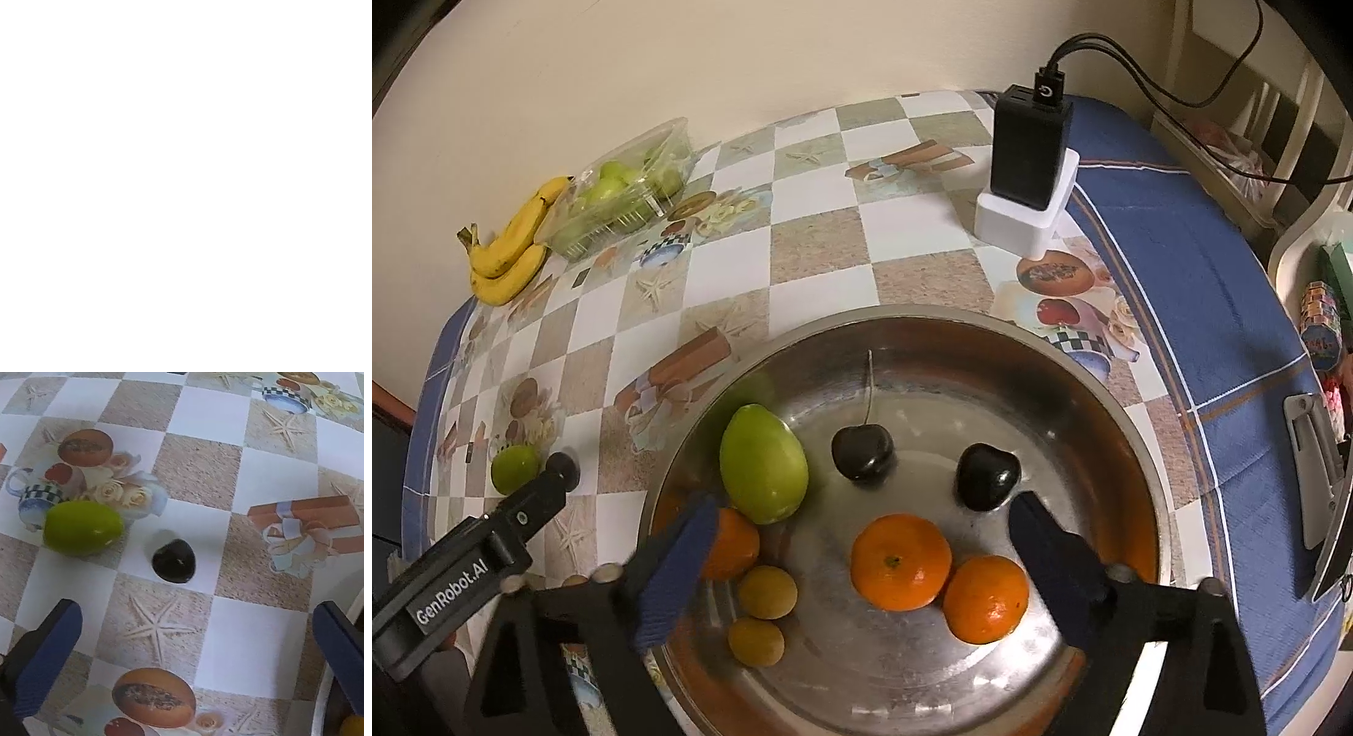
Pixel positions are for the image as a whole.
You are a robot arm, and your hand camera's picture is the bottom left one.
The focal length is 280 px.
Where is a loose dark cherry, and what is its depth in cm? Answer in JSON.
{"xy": [173, 562], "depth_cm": 16.5}
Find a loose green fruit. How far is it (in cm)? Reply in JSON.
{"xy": [83, 528], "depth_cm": 16.2}
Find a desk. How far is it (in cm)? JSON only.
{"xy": [203, 436], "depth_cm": 22.8}
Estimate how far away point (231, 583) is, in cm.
18.0
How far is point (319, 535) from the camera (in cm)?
19.4
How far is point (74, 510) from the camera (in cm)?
16.5
